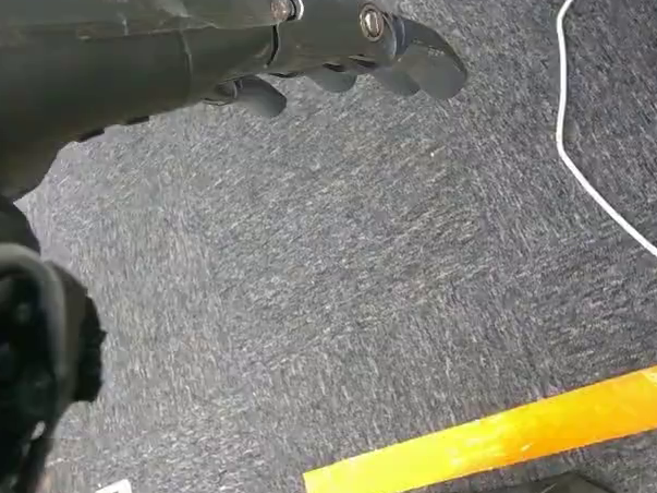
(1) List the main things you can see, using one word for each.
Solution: Hand, carpet, cable, strip
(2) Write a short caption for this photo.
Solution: Robot hand above a floor
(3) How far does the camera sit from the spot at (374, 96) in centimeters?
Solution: The spot at (374, 96) sits about 79.3 centimetres away.
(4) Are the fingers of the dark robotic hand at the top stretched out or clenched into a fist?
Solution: Mostly stretched out
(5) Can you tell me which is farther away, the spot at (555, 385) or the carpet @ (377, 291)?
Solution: The carpet @ (377, 291) is the farther one.
